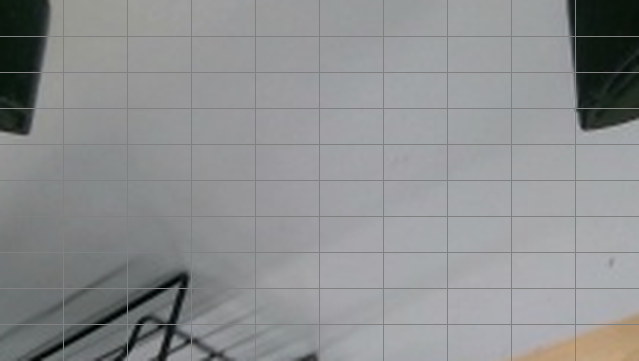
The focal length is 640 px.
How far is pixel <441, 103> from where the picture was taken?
26.1 centimeters.
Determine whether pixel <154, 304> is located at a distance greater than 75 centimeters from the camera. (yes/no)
No.
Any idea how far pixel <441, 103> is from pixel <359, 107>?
3.4 centimeters.
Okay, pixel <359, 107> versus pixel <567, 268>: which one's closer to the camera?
Pixel <359, 107>.
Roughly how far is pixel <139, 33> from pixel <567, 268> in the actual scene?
23.7 centimeters.
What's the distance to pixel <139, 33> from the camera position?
25.2 centimeters.
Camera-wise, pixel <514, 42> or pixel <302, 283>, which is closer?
Pixel <514, 42>.
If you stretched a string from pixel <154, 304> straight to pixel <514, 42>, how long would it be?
26.0 centimeters.
